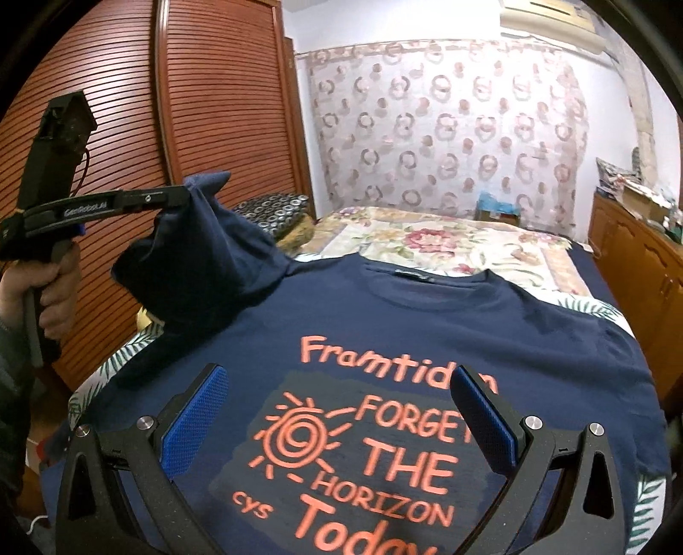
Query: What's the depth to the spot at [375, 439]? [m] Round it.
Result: 0.19 m
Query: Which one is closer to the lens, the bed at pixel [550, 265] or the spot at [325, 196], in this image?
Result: the bed at pixel [550, 265]
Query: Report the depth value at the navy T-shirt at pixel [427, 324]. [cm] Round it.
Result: 29 cm
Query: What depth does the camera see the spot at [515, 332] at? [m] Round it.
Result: 0.26 m
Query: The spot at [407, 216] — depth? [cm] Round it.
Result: 144 cm
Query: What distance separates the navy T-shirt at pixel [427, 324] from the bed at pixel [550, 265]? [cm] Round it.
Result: 99 cm
